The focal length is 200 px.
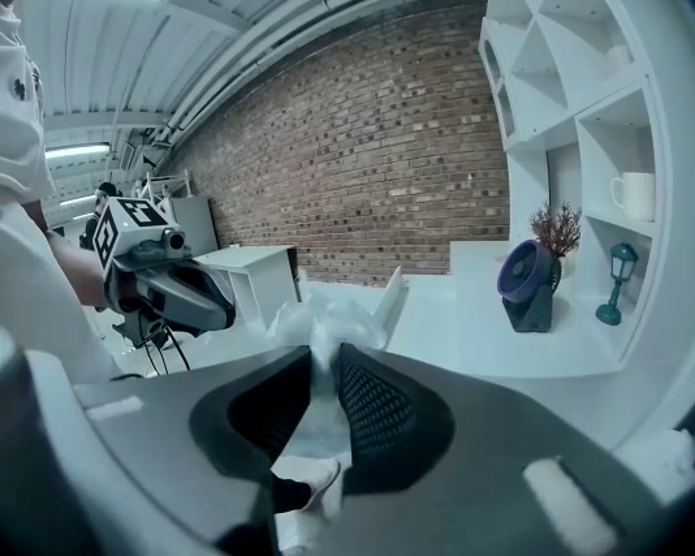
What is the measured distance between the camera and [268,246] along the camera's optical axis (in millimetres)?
1992

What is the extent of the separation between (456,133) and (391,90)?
1.773ft

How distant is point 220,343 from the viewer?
1.69 m

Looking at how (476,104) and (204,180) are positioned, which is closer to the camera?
(476,104)

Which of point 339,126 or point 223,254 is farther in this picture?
point 223,254

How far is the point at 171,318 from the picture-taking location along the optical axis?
5.80 inches

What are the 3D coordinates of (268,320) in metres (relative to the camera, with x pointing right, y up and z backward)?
(-0.688, -0.392, -1.653)

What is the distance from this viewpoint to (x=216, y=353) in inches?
61.03

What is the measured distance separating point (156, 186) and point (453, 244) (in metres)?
3.56

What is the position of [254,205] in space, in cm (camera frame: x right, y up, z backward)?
(-102.7, 79.5, -192.8)

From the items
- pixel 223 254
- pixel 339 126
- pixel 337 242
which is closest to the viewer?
pixel 339 126

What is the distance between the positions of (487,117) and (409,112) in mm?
512

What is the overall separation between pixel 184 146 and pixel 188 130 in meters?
0.48

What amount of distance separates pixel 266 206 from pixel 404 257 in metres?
1.46

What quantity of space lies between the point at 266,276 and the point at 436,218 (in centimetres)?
141.3

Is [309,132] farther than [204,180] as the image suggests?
No

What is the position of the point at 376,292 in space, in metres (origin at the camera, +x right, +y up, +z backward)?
(0.249, -0.123, -1.675)

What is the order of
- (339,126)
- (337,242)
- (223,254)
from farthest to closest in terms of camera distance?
(223,254) → (337,242) → (339,126)

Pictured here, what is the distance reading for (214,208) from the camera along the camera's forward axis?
7.501 feet

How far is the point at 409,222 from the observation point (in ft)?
4.44

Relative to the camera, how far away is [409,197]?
1.28m

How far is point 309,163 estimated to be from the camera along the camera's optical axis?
4.842ft

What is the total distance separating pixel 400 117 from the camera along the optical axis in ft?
3.50
